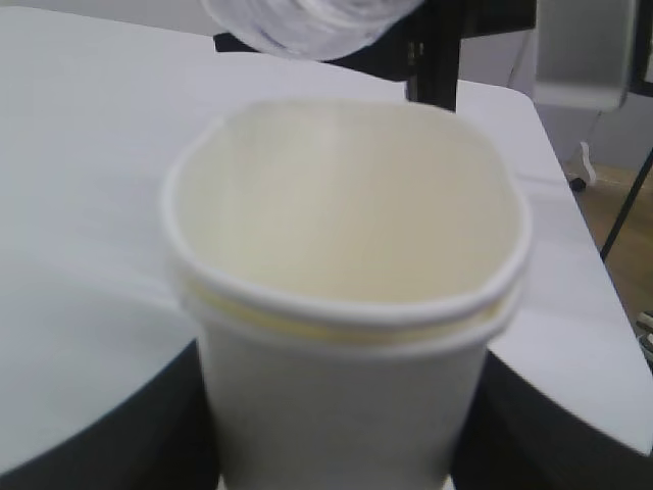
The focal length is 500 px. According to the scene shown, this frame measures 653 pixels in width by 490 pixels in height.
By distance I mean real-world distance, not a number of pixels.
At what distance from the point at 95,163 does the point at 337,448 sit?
29.8cm

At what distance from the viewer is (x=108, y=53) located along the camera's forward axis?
1.559 feet

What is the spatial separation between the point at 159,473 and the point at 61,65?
459 millimetres

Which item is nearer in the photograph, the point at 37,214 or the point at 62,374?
the point at 62,374

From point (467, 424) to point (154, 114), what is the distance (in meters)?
0.359

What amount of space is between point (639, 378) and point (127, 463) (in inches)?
9.42

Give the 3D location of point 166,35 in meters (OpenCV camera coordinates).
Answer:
(-0.170, -0.206, 0.539)

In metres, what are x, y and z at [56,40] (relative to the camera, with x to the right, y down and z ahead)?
(-0.258, -0.180, 0.484)

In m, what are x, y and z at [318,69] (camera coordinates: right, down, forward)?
(-0.008, -0.160, 0.509)

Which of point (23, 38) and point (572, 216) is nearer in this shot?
point (572, 216)

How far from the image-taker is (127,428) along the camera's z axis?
6.9cm

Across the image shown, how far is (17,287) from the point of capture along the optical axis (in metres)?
0.232

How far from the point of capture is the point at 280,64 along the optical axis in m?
0.509

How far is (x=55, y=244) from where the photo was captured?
10.17 inches

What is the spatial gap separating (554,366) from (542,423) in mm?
179

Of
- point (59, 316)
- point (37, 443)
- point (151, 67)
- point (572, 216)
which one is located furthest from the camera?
point (151, 67)

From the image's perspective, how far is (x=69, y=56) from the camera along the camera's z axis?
0.457 metres

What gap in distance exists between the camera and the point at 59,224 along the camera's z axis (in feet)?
0.889

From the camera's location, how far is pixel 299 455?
0.077m

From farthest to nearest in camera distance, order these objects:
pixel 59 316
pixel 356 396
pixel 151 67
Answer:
pixel 151 67
pixel 59 316
pixel 356 396

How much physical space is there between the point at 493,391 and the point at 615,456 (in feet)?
0.063

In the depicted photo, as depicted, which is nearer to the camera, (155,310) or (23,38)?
(155,310)

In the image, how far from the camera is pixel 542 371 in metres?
0.228
